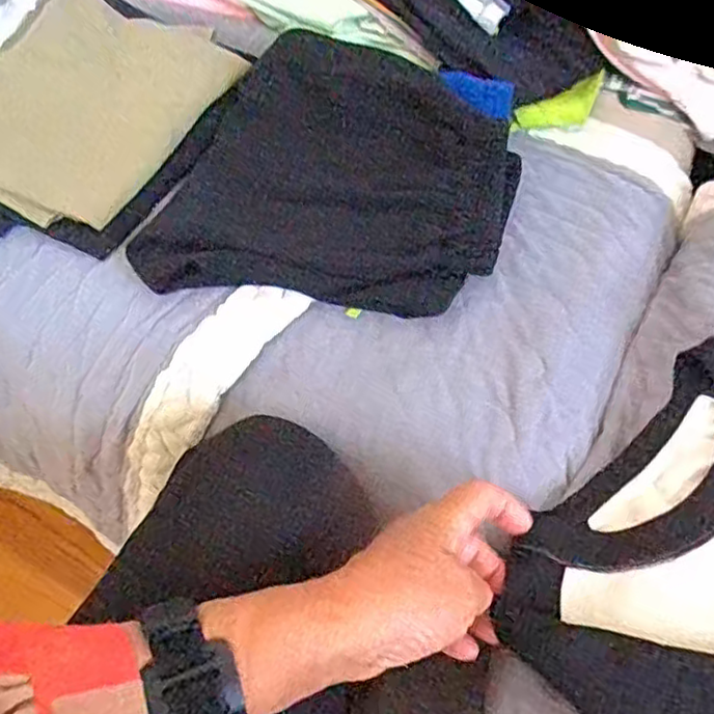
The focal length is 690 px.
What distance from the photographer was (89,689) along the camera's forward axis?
254mm

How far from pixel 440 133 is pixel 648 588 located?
324 mm

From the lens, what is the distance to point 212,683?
0.890ft

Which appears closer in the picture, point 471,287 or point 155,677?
point 155,677

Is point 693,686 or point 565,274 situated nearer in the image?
point 693,686

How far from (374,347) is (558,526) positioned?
0.159 m

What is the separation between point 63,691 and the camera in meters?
0.252

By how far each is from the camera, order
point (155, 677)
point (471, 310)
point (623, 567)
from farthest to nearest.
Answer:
1. point (471, 310)
2. point (623, 567)
3. point (155, 677)

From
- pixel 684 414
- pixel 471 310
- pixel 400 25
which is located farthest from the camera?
pixel 400 25

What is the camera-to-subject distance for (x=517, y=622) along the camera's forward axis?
36.9cm

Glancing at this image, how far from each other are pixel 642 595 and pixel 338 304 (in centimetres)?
25.3

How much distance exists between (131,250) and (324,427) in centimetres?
19.4

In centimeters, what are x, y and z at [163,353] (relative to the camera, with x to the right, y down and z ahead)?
(-12.8, -0.2, 45.7)

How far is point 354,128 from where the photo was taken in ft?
1.649

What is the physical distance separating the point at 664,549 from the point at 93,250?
416 millimetres

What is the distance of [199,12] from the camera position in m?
0.702

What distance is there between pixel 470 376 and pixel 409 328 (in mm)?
54

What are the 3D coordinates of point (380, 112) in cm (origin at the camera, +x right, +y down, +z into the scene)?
(1.7, -17.8, 50.3)

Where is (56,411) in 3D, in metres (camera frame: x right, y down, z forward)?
(-0.219, 0.040, 0.504)

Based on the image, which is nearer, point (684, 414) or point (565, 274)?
point (684, 414)

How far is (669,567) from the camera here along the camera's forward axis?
0.364m

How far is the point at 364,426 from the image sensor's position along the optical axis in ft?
1.405

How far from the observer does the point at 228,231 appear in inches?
19.03
